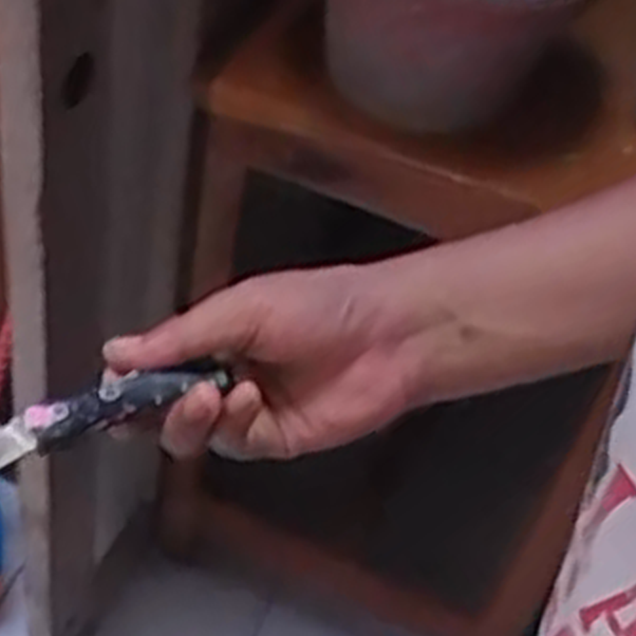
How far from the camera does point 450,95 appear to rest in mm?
1012

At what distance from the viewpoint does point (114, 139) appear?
3.106 ft

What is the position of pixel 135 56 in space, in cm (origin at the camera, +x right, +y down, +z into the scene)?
(-13.9, -20.0, 91.7)

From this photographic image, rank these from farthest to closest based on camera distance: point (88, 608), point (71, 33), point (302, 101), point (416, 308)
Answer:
1. point (88, 608)
2. point (302, 101)
3. point (71, 33)
4. point (416, 308)

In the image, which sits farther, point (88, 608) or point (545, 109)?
point (88, 608)

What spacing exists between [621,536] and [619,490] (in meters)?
0.01

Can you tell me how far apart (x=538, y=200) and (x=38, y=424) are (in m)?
0.61

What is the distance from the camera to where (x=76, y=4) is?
2.537ft

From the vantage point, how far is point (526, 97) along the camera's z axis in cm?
105.1

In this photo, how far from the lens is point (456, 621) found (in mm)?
1488

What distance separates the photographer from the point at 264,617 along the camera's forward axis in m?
1.50

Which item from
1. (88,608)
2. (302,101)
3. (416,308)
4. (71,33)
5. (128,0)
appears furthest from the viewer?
(88,608)

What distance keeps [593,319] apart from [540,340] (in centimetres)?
2.4

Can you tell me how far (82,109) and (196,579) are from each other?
0.81 m

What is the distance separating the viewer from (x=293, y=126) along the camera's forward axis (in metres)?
0.98

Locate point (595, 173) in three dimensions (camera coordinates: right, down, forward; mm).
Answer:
(221, -116, 1006)

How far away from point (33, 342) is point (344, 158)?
0.29 meters

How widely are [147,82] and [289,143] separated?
126 millimetres

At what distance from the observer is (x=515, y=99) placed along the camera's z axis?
3.431 ft

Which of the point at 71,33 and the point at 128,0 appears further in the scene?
the point at 128,0

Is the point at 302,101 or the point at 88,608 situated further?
the point at 88,608

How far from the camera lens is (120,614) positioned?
4.781ft

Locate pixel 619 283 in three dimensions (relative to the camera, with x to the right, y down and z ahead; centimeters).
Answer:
(12.7, -1.5, 53.5)
